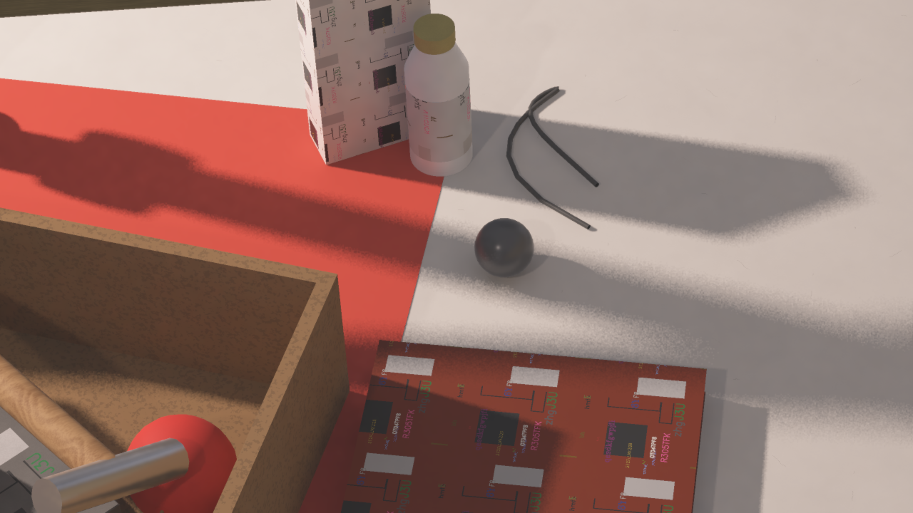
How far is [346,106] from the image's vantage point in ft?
6.203

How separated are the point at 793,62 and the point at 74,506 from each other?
0.722m

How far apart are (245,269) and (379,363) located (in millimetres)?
125

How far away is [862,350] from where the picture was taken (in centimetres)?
178.3

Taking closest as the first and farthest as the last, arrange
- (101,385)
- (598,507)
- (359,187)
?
(598,507), (101,385), (359,187)

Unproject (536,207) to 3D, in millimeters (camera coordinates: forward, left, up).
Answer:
(1888, -59, 36)

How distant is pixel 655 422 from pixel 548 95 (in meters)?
0.349

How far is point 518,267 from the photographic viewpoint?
182.0cm

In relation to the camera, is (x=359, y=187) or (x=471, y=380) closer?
(x=471, y=380)

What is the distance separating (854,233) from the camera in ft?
6.099

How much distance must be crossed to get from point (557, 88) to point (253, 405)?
37.8 centimetres

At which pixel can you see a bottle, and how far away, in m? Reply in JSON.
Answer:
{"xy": [438, 99], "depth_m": 1.855}

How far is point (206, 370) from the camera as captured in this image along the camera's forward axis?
1.786m

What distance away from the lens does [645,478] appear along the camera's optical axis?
168.0cm

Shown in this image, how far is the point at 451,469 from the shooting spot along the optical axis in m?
1.692

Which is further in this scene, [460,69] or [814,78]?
[814,78]

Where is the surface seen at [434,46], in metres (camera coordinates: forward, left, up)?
(1.829, 0.016, 0.150)

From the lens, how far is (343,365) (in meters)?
1.745
